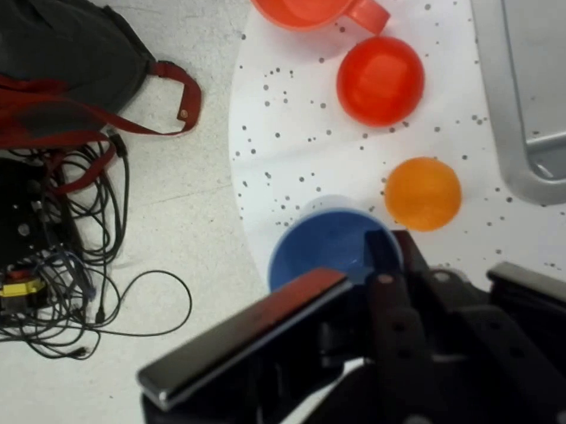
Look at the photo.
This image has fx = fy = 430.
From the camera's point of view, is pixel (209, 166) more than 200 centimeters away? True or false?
false
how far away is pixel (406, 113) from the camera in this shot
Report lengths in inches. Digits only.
8.7
